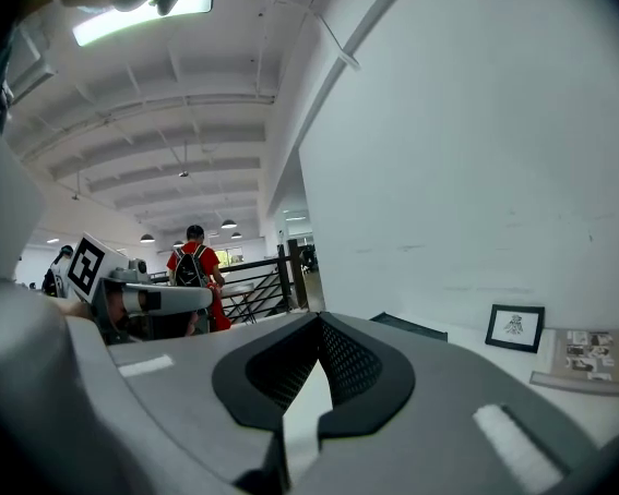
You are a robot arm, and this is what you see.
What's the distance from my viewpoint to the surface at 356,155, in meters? 0.75 meters
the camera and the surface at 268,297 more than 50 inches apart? Yes
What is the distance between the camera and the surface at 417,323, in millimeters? 525 millimeters
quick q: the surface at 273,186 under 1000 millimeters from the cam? No
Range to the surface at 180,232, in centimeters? 473 centimeters
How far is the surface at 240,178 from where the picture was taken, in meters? 4.21 meters
